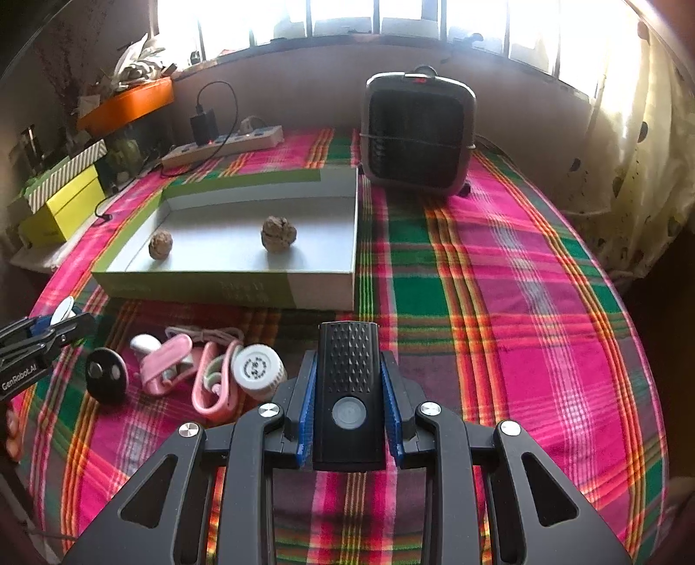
Could you work out the distance between the power strip at <226, 145> and the white bottle cap at <256, 370> in centimeters? Reply in plain English.
Straight line: 44.6 centimetres.
Could you work out the distance between the pink clips at <212, 382> and the green box at <226, 287> in centimeters? Reply in plain English.
Straight line: 6.3 centimetres.
Could you work out the distance between point <559, 360> and the dark heater at <417, 135> in centimeters? Reply in plain English.
Straight line: 23.0 centimetres.
Could you work out the distance between point <382, 328> and point <306, 374> in centimeters? Reply in plain English.
Straight line: 7.9 centimetres.
Could you work out the distance between point <165, 330> and point <162, 347> in centimeters? Reply in plain English.
Straight line: 2.3 centimetres.
Could you work out the distance between point <391, 93> and point <328, 122> in centimeters? Reply in plain English.
Straight line: 36.0 centimetres.
